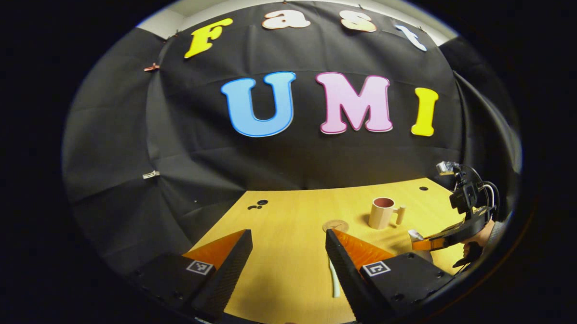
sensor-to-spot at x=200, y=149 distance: 67.3cm
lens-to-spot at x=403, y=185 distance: 67.8cm
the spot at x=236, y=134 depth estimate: 67.1cm
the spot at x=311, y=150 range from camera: 69.1cm
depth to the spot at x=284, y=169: 75.3cm
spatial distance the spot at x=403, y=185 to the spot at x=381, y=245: 53.4cm
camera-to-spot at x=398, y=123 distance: 58.4cm
